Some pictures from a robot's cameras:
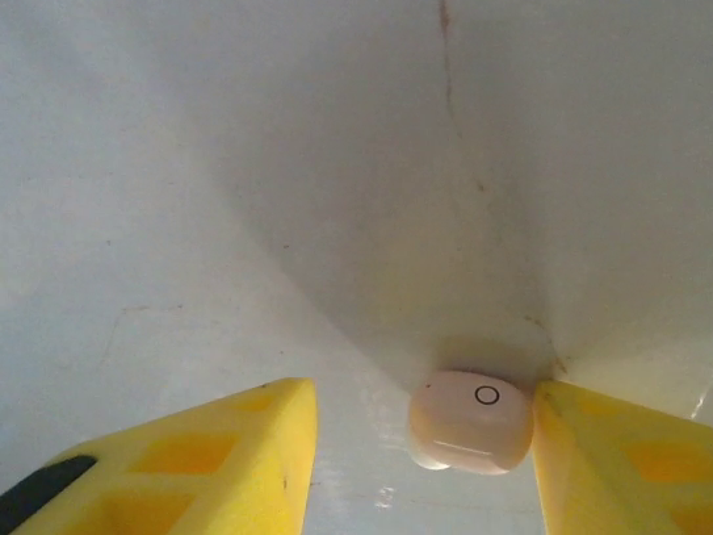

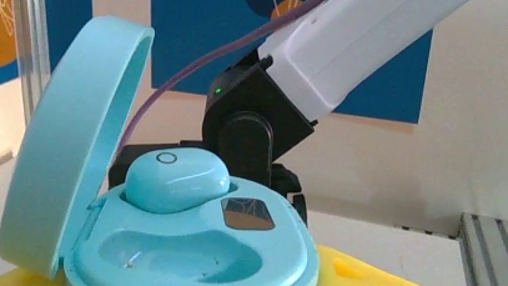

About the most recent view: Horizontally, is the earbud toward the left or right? left
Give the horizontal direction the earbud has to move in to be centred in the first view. left
